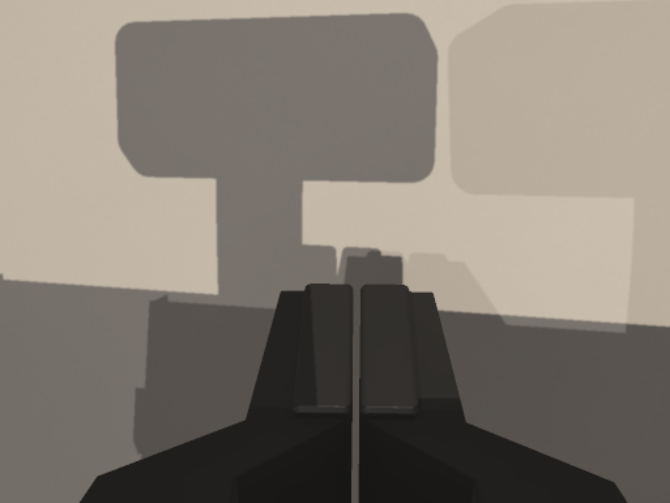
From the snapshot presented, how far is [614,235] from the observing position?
0.436ft

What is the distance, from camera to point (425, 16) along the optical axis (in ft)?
0.446

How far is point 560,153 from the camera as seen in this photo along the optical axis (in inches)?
5.24

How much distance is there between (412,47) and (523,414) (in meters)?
0.064

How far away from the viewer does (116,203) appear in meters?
0.160

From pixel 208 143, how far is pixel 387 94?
0.034 metres

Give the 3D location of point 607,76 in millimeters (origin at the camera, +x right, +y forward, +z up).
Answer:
(42, 129, 27)

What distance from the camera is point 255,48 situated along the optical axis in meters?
0.146

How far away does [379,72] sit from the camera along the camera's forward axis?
0.140m

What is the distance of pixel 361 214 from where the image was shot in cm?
14.5

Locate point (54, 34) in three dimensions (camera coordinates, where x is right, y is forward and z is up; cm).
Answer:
(-5.2, 15.8, 4.0)

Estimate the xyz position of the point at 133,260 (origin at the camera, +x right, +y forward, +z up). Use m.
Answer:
(-0.038, 0.161, -0.002)

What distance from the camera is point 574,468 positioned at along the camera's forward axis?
0.284ft

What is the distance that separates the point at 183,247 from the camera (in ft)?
0.515
